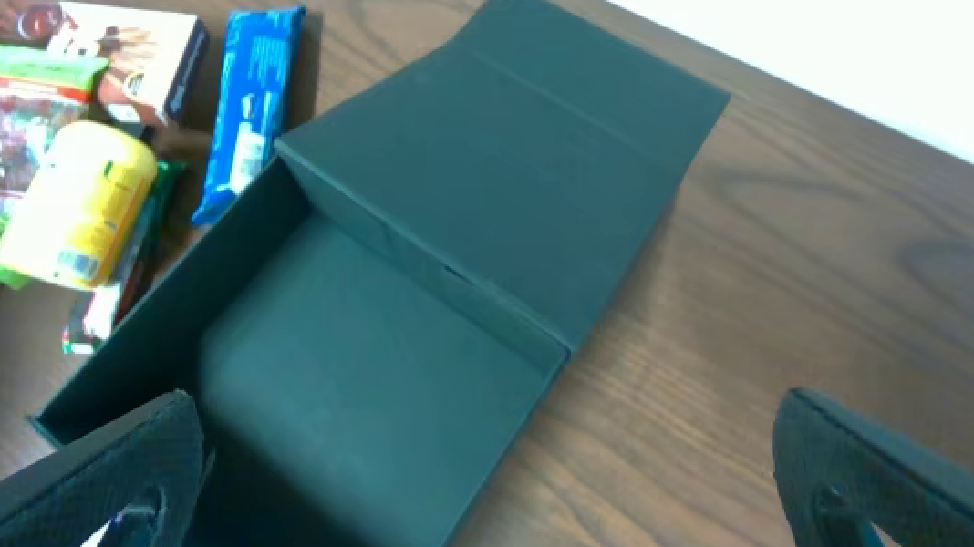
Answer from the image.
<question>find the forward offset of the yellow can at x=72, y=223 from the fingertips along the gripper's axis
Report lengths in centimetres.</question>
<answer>Approx. 22.5cm.</answer>
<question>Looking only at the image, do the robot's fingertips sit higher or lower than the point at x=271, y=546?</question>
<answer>In the image, the robot's fingertips appear higher than the point at x=271, y=546.</answer>
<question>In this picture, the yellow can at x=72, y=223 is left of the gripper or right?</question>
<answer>Left, judging by the image.</answer>
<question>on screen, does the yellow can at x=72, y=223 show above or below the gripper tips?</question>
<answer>In the photo, the yellow can at x=72, y=223 is above the gripper tips.</answer>
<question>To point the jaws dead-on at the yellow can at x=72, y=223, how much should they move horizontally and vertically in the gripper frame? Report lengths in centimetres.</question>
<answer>Go 22.9cm left and 6.6cm down.</answer>
